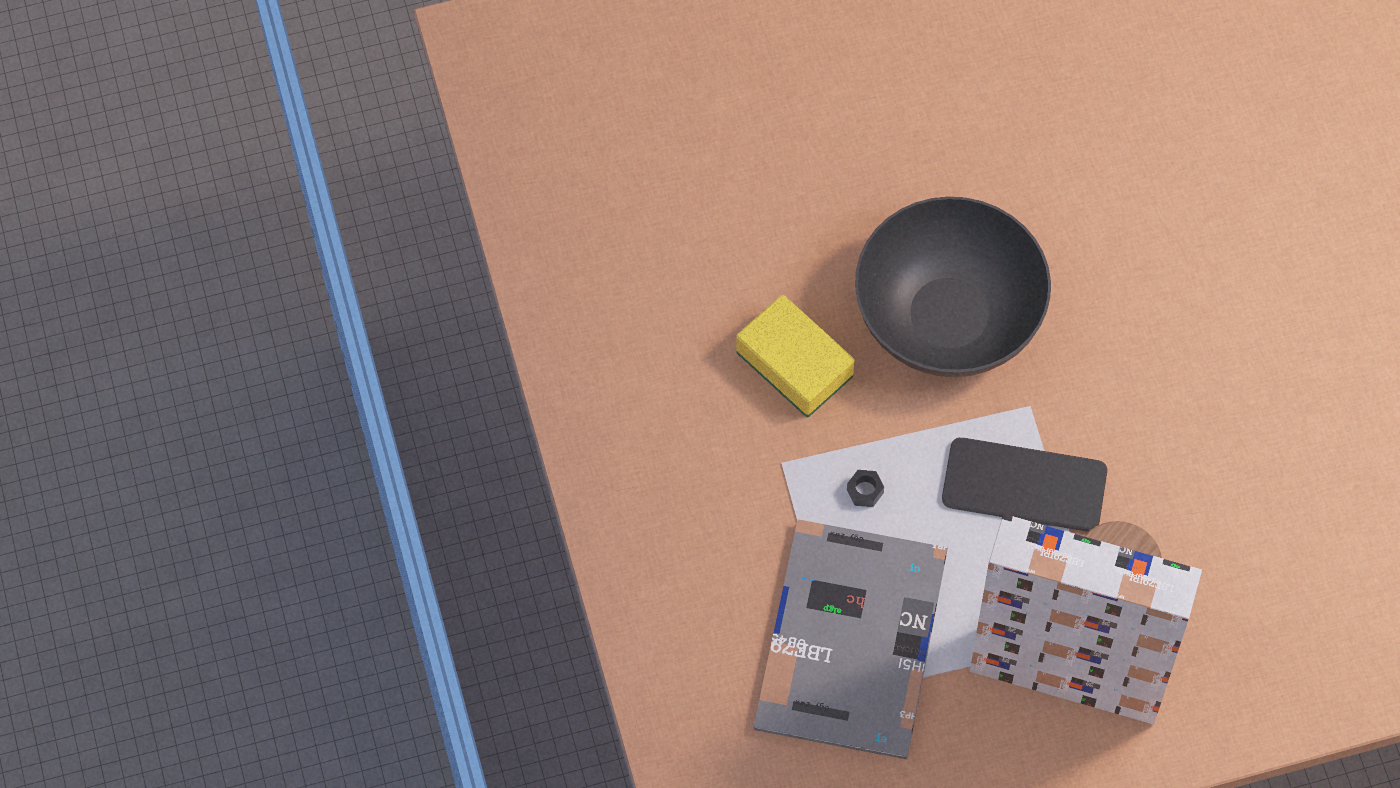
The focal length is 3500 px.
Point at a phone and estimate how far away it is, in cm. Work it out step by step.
Location: (1024, 484)
Opposite edges: (946, 471), (1102, 497)
Span in the image = sqrt((1102 - 946)**2 + (497 - 471)**2) = 158 px
True span ~ 15.7 cm
Distance = focal length * true span / span in the image = 3500 * 15.7 / 158 = 347.8 cm
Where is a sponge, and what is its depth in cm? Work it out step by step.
Location: (795, 355)
Opposite edges: (755, 319), (834, 392)
Span in the image = sqrt((834 - 755)**2 + (392 - 319)**2) = 108 px
True span ~ 11.0 cm
Distance = focal length * true span / span in the image = 3500 * 11.0 / 108 = 356.5 cm
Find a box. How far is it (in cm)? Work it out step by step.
Location: (1082, 618)
Opposite edges: (984, 591), (1178, 647)
Span in the image = sqrt((1178 - 984)**2 + (647 - 591)**2) = 202 px
True span ~ 18.3 cm
Distance = focal length * true span / span in the image = 3500 * 18.3 / 202 = 317.1 cm
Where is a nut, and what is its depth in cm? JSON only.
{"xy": [870, 479], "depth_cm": 346.8}
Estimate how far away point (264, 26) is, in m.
3.385
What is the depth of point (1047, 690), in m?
3.374
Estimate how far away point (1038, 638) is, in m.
3.260
